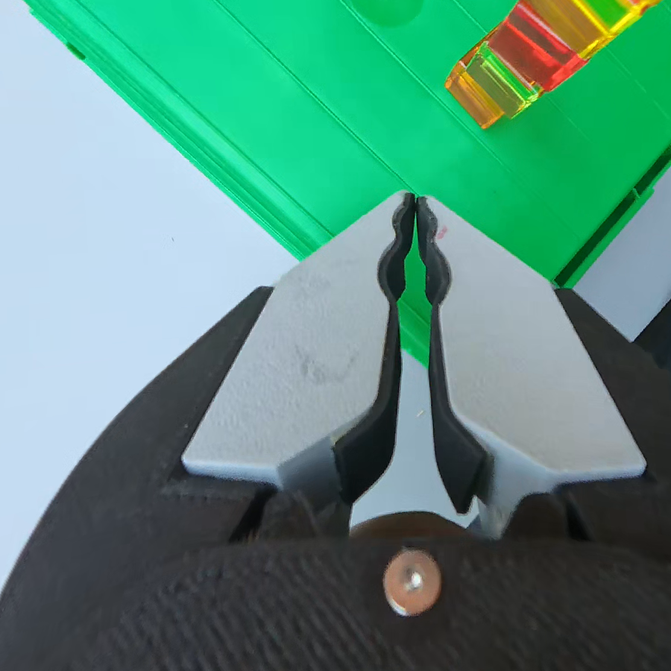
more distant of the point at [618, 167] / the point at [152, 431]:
The point at [618, 167].
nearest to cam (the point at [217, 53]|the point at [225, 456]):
The point at [225, 456].
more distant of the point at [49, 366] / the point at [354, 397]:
The point at [49, 366].
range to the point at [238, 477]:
7.1cm.
